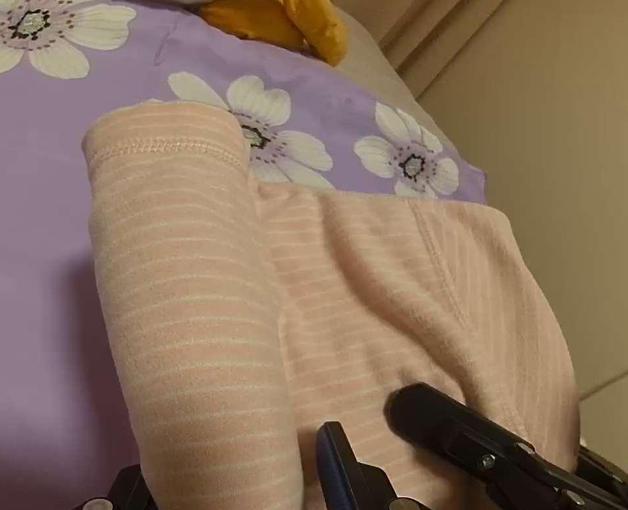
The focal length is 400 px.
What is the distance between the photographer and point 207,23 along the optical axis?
45.8 cm

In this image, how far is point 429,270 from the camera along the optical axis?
0.151m

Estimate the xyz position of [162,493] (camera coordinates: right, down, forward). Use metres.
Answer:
(-0.031, 0.048, 0.068)

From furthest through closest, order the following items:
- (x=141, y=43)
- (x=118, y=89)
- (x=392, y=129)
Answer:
(x=392, y=129)
(x=141, y=43)
(x=118, y=89)

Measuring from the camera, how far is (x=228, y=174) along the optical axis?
0.388ft

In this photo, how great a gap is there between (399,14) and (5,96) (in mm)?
1305

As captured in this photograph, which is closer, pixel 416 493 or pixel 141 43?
pixel 416 493

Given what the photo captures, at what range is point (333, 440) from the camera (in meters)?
0.098

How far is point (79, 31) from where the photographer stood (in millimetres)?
355

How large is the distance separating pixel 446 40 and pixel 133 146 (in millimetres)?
1527

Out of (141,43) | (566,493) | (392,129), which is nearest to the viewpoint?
(566,493)

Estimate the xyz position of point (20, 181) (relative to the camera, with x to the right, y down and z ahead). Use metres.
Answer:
(-0.184, -0.058, 0.209)

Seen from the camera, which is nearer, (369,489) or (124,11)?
(369,489)

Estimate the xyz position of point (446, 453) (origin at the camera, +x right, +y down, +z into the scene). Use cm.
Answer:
(4.4, 6.0, 11.1)

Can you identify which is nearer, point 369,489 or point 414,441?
point 369,489

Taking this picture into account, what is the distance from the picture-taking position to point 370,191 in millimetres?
511

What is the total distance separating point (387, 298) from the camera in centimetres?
14.2

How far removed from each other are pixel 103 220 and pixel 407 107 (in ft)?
2.803

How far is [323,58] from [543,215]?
0.759 m

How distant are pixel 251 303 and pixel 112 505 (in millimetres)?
58

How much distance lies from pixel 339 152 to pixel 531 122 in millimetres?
909

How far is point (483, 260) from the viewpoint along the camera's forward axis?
0.522 ft

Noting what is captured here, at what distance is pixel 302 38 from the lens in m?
0.562
